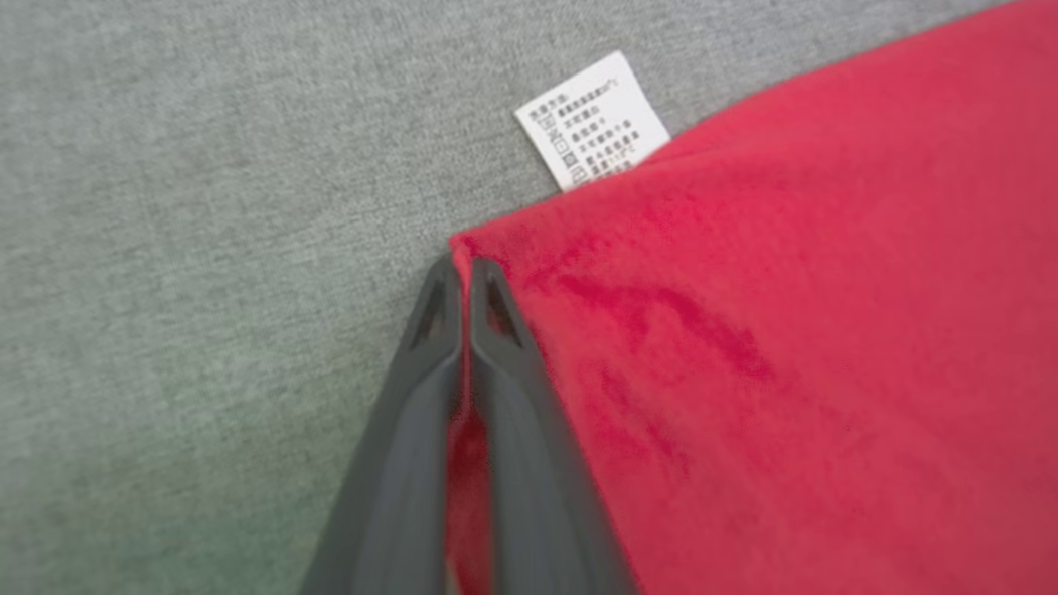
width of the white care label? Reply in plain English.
About 2.5 cm.
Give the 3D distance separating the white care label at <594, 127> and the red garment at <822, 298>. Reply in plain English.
About 5.9 cm apart.
